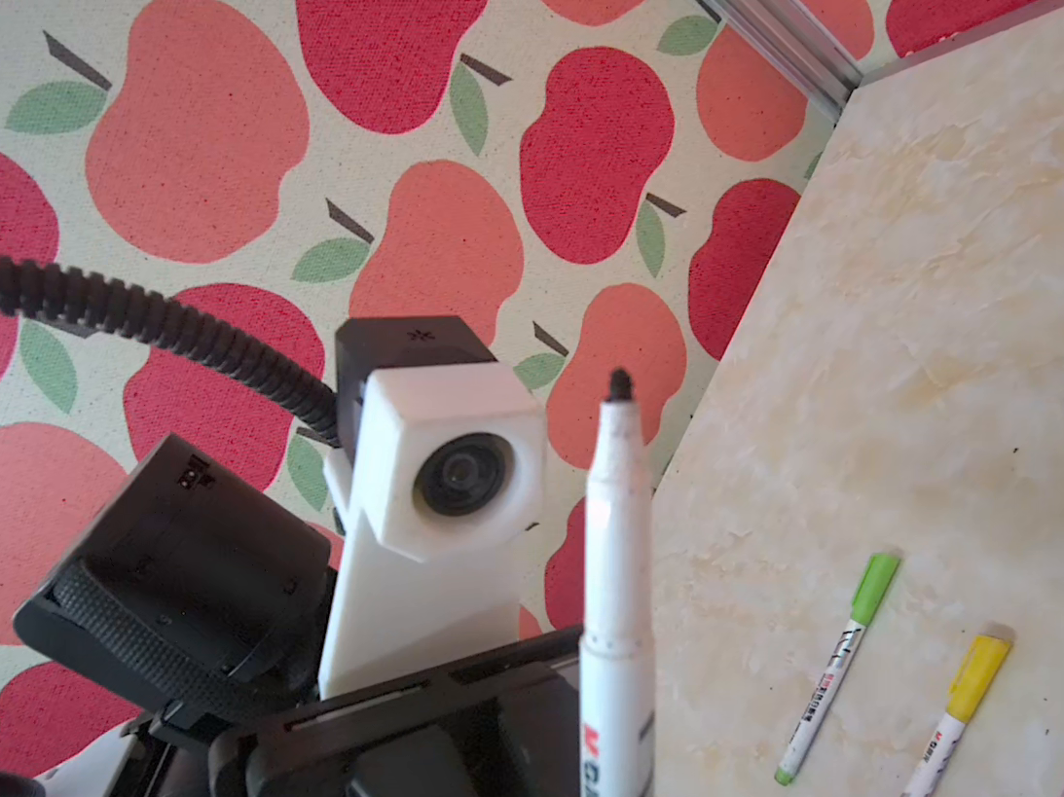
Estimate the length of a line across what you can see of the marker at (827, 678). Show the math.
Actual size ≈ 14.1 cm
Edges: (778, 781), (888, 554)
Size in pixels = √((888 - 778)² + (781 - 554)²) = 252 px
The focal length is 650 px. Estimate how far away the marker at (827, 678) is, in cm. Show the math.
Depth = focal length × actual size / size in pixels = 650 × 14.1 / 252 = 36.4 cm
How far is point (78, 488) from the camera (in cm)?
53.9
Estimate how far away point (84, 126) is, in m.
0.49
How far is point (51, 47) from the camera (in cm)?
47.0
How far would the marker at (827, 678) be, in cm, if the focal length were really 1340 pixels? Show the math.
Depth = focal length × actual size / size in pixels = 1340 × 14.1 / 252 = 75.0 cm
